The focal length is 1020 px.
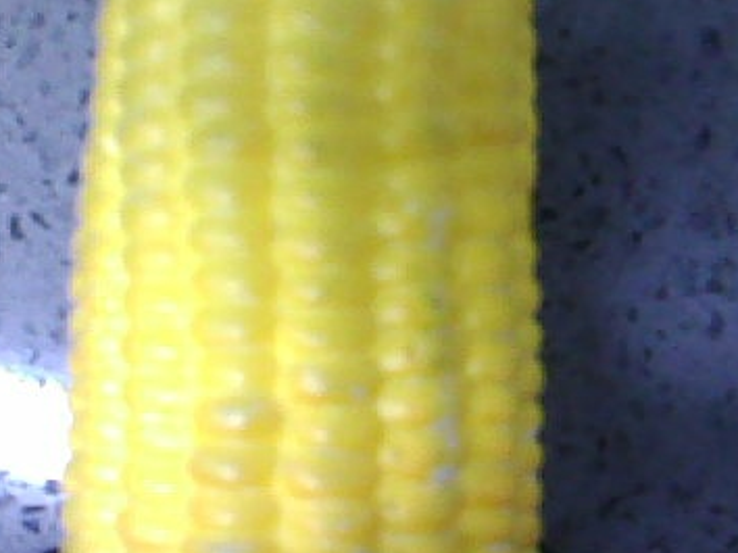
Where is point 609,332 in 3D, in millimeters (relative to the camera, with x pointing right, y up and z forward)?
(30, -7, 133)

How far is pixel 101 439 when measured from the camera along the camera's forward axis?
8.7 centimetres

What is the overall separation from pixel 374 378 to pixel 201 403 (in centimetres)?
1.4

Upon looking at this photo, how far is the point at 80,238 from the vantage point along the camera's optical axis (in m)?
0.094

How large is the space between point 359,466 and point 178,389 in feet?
0.053

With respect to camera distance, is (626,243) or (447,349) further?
(626,243)

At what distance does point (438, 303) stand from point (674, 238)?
0.057 meters

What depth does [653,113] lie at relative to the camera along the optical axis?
133mm

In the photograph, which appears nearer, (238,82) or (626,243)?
(238,82)

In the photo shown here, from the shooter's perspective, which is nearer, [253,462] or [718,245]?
[253,462]

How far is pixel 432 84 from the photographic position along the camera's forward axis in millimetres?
88

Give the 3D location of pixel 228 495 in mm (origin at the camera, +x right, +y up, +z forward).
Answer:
(-11, -18, 81)

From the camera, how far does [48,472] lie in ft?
0.430

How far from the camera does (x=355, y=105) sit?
3.36 inches

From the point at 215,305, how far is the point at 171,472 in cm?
1.4

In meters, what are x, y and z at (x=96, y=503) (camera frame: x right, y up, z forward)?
(-0.024, -0.020, 0.086)

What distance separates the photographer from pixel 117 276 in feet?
0.286

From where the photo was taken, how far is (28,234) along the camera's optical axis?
0.131 metres

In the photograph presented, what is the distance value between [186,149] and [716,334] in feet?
0.254

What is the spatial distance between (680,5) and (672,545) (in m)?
0.067

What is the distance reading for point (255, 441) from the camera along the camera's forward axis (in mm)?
81
